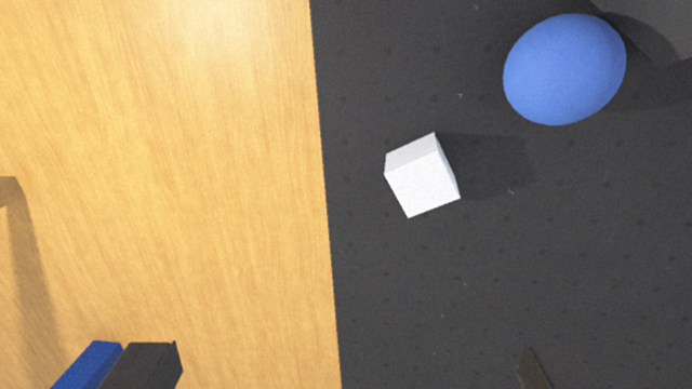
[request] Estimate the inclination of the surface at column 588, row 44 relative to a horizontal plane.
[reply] 36°.
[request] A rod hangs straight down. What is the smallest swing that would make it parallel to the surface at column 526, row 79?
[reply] 38°.
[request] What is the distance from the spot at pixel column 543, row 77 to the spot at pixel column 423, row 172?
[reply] 8 centimetres.
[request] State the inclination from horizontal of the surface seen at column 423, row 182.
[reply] 0°.
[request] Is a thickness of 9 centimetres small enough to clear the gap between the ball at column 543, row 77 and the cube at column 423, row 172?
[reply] No.
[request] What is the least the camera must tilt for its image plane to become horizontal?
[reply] 30°.
